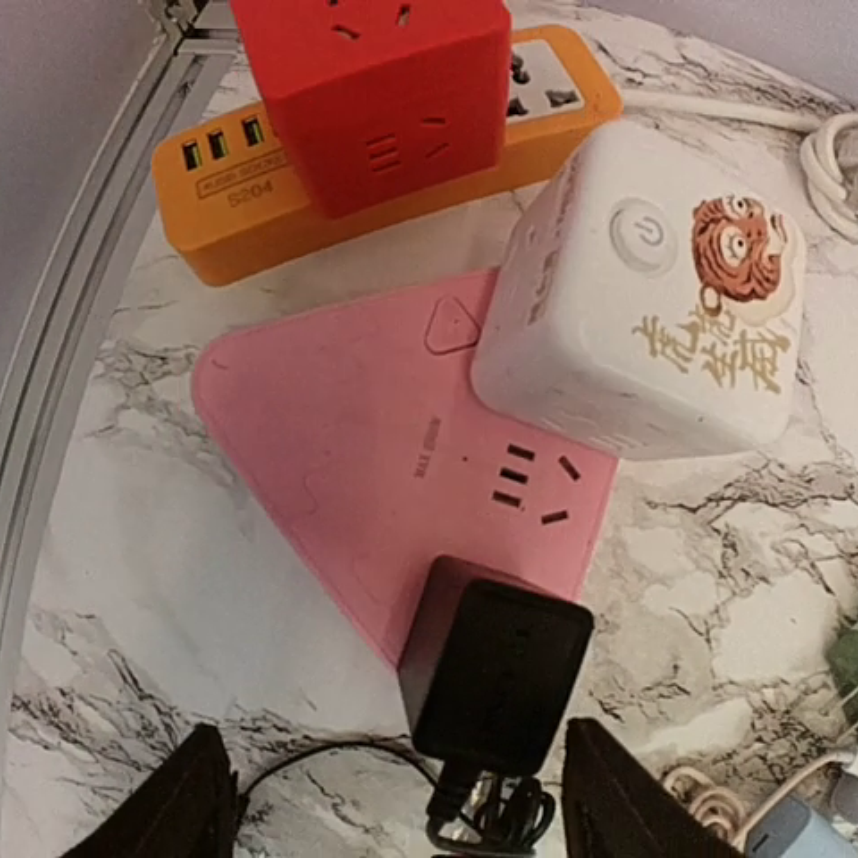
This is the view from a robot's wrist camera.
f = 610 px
(1) Sliding the adapter at pixel <240, 215> straight sideways in the image until it meets the plug at pixel <792, 832>, which direction would it travel: left or right?
Solution: right
(2) Reading the picture downward from its upper edge, which comes last, the adapter at pixel <240, 215> or the plug at pixel <792, 832>?
Solution: the plug
(3) If the robot turned its wrist camera as little as possible so that the adapter at pixel <240, 215> ended up dead centre, would it turn right or left?
Solution: left
(4) Using screen coordinates where y increases downward, is the dy needed to move a cursor from the adapter at pixel <240, 215> to the pink power strip at pixel <347, 412> negative or positive?
Solution: positive
(5) Would pushing the pink power strip at pixel <347, 412> to the right, as seen from the camera, move it toward the plug at pixel <792, 832>?
Solution: yes
